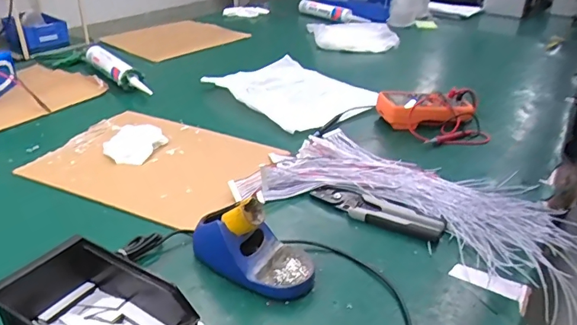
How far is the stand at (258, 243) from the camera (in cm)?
55.4
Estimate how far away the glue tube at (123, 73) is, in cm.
104.6
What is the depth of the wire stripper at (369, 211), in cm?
67.0
